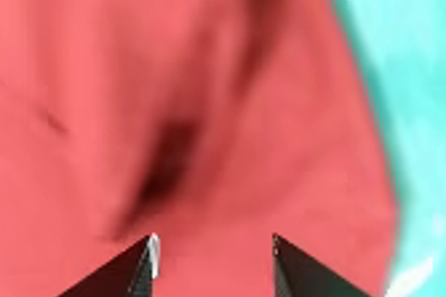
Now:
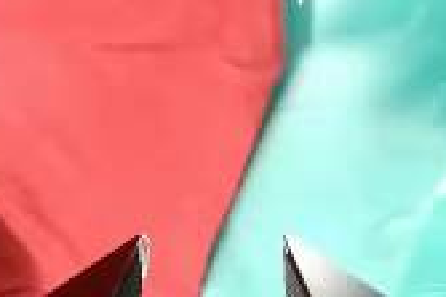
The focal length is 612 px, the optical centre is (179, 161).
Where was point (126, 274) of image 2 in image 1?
on the gripper
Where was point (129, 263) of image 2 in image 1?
on the gripper
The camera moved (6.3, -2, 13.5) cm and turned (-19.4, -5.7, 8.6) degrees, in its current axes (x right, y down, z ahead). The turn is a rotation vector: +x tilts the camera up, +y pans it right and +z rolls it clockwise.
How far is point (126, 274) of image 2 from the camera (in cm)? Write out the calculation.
Match in image 1: it moves with the camera, so can't triangulate
Depth ~ 13.9 cm
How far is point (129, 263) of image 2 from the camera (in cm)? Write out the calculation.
Match in image 1: it moves with the camera, so can't triangulate
Depth ~ 14.4 cm
